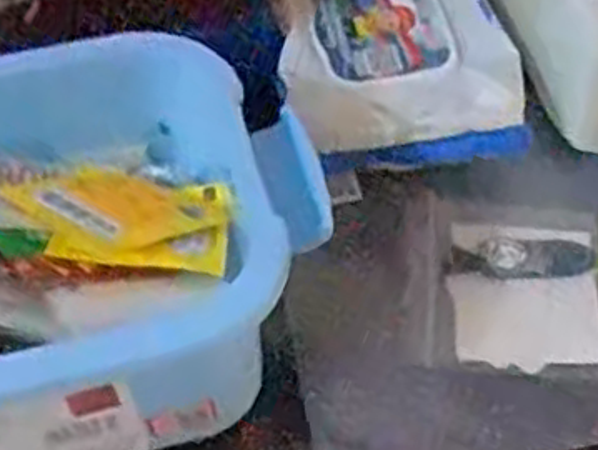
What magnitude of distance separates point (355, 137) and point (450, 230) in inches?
2.34

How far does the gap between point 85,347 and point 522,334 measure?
0.616ft

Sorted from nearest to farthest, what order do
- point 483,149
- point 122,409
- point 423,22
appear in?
point 122,409 → point 483,149 → point 423,22

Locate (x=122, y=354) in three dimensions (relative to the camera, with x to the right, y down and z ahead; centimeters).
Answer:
(-5.7, 4.2, 33.1)

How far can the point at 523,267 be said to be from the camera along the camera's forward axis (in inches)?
17.45

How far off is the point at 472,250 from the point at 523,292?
0.030m

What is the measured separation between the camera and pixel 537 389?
1.338 feet

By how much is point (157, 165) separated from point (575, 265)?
18.8cm

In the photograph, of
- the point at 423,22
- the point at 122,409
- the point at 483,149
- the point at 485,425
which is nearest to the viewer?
the point at 122,409

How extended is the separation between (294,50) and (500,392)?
0.197 meters

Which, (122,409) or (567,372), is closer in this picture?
(122,409)

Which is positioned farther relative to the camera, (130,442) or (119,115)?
(119,115)

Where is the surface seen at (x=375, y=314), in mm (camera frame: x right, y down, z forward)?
(32, 38, 424)

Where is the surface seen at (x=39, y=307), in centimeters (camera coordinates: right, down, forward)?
(-8.8, 2.8, 34.9)

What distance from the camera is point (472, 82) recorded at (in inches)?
18.57

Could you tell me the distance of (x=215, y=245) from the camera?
1.263 ft

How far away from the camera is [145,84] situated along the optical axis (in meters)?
0.418

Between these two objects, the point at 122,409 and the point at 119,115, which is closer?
the point at 122,409

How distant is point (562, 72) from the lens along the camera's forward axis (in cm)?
47.6

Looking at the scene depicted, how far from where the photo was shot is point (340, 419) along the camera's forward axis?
41.1cm

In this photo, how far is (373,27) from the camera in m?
0.504

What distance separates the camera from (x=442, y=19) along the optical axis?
507mm

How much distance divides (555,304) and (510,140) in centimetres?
7.7
